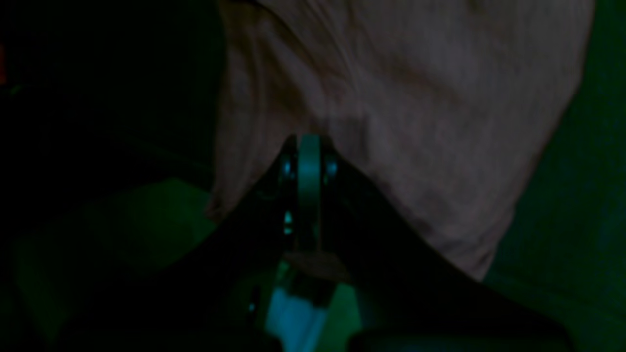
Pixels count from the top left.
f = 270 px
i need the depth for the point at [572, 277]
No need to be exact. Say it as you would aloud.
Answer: seven inches
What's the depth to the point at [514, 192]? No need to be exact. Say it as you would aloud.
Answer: seven inches
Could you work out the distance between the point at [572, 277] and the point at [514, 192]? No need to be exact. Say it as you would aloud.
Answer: three inches
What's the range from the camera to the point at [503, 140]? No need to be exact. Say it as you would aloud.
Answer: seven inches
